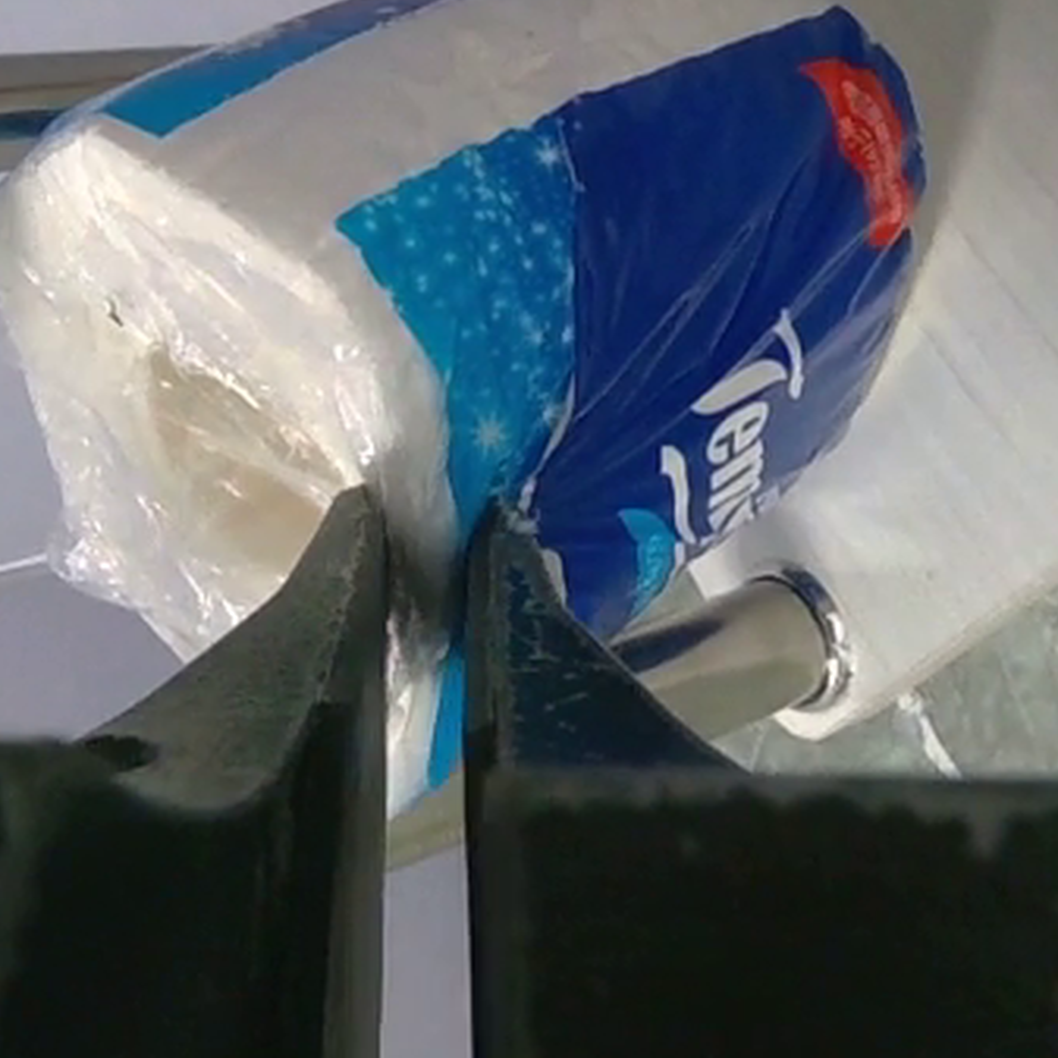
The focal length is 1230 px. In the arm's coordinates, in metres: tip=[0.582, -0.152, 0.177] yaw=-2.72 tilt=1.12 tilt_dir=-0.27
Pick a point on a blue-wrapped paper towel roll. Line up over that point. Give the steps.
Blue-wrapped paper towel roll: pixel (532, 227)
Where the gripper would land: (727, 481)
Gap right in the image: about 0.010 m, ignoring height (the point only appears left of the landing spot because of the viewpoint)
Gap up in the image: about 0.038 m
Image right, in the arm's axes = (cos(yaw), sin(yaw)) = (cos(-2.72), sin(-2.72)) = (-0.912, -0.409)
Image up, in the arm's axes = (-sin(yaw), cos(yaw)) = (0.409, -0.912)
Move = gap right * image right + gap up * image up = 0.010 * (-0.912, -0.409) + 0.038 * (0.409, -0.912) = (0.006, -0.039) m
Target = tip + move = (0.582, -0.152) + (0.006, -0.039) = (0.588, -0.191) m
Distance to move = sqrt(0.006^2 + (-0.039)^2) = 0.039 m
Lined up already (within 0.02 m)? 0.039 >= 0.02, so no
